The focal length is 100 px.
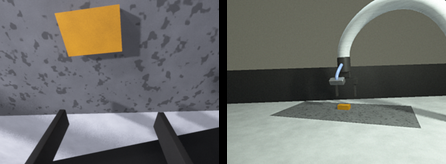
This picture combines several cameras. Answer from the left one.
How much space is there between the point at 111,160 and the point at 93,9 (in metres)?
0.592

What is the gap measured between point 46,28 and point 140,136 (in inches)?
8.66

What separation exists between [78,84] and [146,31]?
104 mm

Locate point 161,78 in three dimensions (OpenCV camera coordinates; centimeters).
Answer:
(6.5, -0.5, 12.5)

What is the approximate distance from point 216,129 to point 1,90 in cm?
66.1

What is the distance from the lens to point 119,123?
0.575ft

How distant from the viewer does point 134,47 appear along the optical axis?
10.9 centimetres

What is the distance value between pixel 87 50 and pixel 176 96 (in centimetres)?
13.2

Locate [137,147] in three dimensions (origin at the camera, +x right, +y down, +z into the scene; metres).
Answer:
(0.135, 0.312, 0.473)

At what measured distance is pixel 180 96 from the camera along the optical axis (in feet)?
0.449

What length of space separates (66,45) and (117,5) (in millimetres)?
55

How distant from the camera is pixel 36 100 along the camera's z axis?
159mm

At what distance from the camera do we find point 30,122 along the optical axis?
18.9cm

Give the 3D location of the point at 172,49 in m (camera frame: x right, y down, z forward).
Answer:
(0.069, -0.035, 0.107)

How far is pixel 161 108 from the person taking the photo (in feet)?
0.494

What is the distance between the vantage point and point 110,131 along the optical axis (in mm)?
189

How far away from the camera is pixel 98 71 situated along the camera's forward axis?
0.417 ft

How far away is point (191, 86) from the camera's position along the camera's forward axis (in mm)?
128
